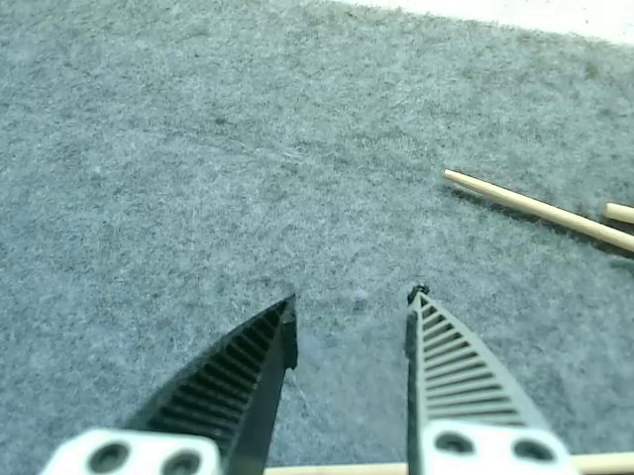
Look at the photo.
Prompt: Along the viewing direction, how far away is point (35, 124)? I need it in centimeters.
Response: That's 22.7 cm.

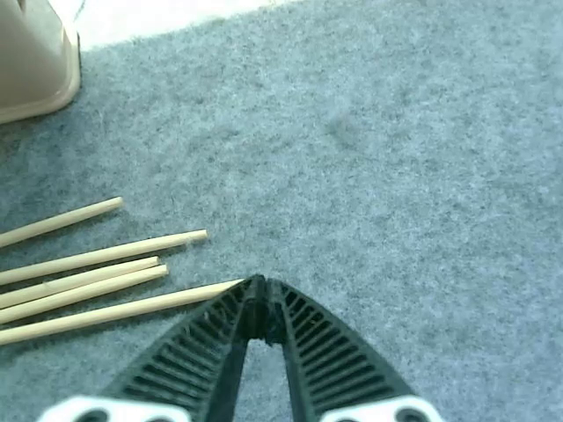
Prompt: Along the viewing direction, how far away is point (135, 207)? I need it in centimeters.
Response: That's 18.6 cm.

